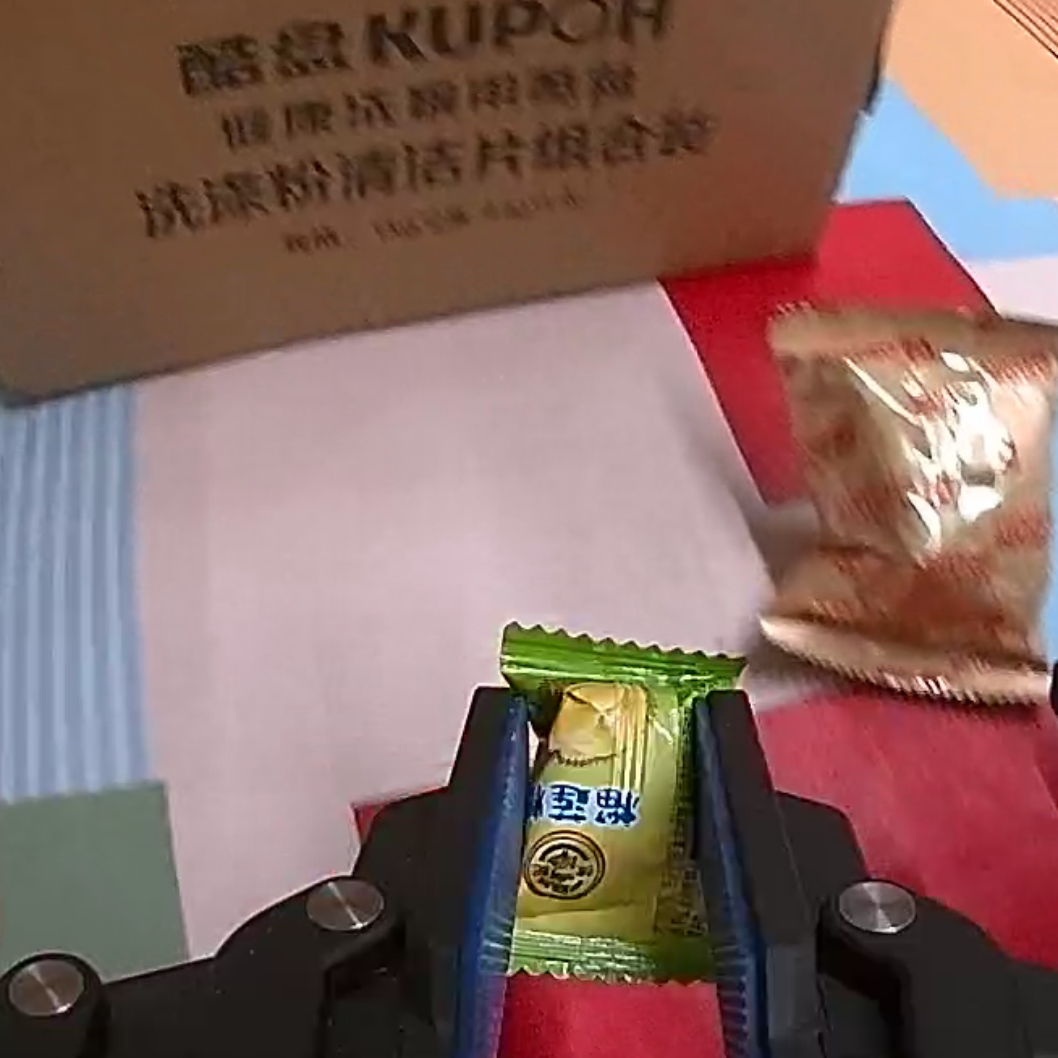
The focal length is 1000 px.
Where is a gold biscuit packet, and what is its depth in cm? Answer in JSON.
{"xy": [921, 416], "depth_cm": 19.5}
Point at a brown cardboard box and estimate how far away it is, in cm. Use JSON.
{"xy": [309, 0], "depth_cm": 17.1}
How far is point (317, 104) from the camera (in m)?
0.191
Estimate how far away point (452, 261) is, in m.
0.241
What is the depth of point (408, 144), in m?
0.208
